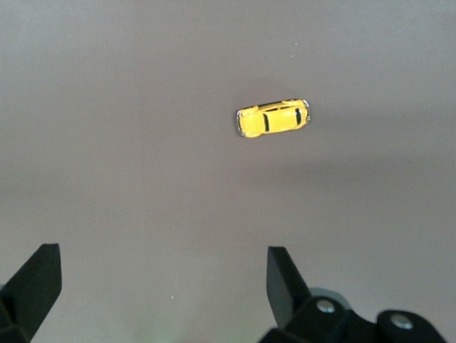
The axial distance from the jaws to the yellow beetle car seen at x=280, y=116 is 37 centimetres.
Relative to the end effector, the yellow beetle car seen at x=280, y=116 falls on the right.
